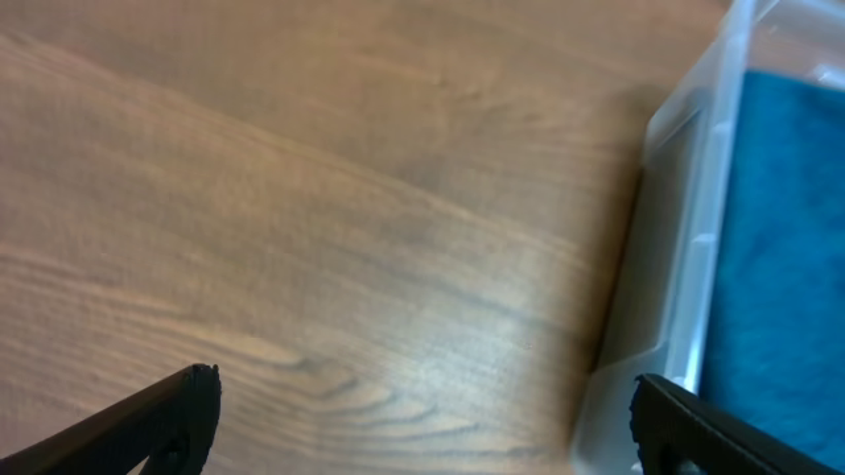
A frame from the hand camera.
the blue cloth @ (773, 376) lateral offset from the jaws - 0.18 m to the right
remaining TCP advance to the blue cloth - 0.09 m
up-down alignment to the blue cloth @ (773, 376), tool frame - 0.09 m down
